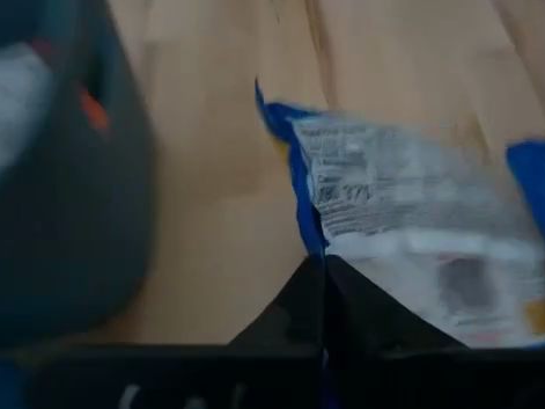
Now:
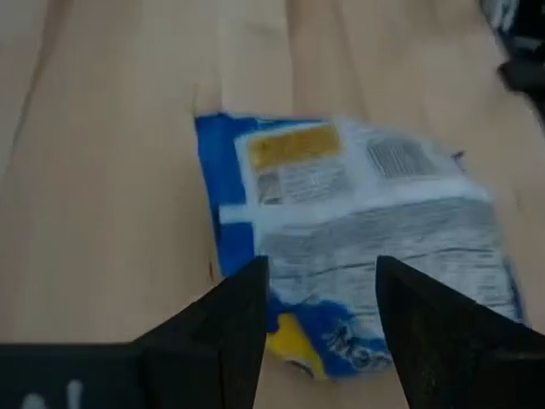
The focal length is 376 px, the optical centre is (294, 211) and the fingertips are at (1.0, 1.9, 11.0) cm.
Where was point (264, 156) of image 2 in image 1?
out of view
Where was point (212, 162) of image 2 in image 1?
[531, 185]
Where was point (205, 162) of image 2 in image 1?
[525, 187]
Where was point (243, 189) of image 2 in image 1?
out of view
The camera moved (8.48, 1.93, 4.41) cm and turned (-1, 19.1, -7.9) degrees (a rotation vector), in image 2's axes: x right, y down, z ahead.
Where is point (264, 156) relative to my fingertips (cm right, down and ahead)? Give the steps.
Match in image 1: out of view, so can't triangulate
Depth ≈ 15.2 cm
Right of the camera = (x - centre x) · depth / focal length = (264 - 294) · 15.2 / 376 = -1.2 cm
Down from the camera = (y - centre y) · depth / focal length = (156 - 211) · 15.2 / 376 = -2.2 cm
From the fingertips = (right, down, depth) - fingertips = (-1.2, -2.2, 15.2) - (1.0, 1.9, 11.0) = (-2.2, -4.1, 4.2) cm
Between the fingers? no
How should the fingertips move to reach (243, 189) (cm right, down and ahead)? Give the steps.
Match in image 1: out of view, so can't triangulate
Depth ≈ 14.6 cm
Right of the camera = (x - centre x) · depth / focal length = (243 - 294) · 14.6 / 376 = -2.0 cm
Down from the camera = (y - centre y) · depth / focal length = (189 - 211) · 14.6 / 376 = -0.9 cm
From the fingertips = (right, down, depth) - fingertips = (-2.0, -0.9, 14.6) - (1.0, 1.9, 11.0) = (-3.0, -2.8, 3.6) cm
Between the fingers? no
